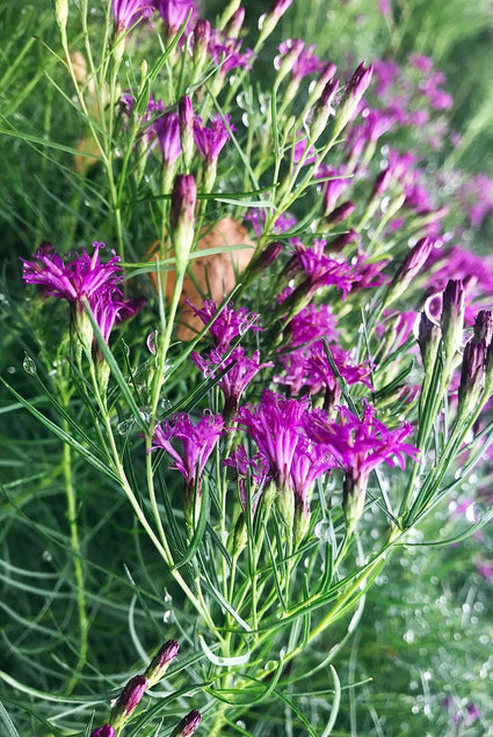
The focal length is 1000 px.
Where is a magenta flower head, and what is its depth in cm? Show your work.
Position in the image: (190, 452)
Edges: (188, 415), (191, 526)
Apparent size = √((191 - 188)² + (526 - 415)²) = 111 px
Physical size ≈ 1.8 cm
Distance = focal length × physical size / apparent size = 1000 × 1.8 / 111 = 16.2 cm
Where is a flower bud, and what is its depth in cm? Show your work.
Position in the image: (182, 218)
Edges: (180, 272), (185, 174)
Apparent size = √((185 - 180)² + (272 - 174)²) = 98 px
Physical size ≈ 1.5 cm
Distance = focal length × physical size / apparent size = 1000 × 1.5 / 98 = 15.3 cm
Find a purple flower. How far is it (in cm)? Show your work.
Position in the image: (81, 283)
Edges: (22, 258), (135, 311)
Apparent size = √((135 - 22)² + (311 - 258)²) = 125 px
Physical size ≈ 2.0 cm
Distance = focal length × physical size / apparent size = 1000 × 2.0 / 125 = 16.0 cm
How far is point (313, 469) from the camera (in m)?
0.160
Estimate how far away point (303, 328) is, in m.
0.189
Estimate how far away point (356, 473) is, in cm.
15.5
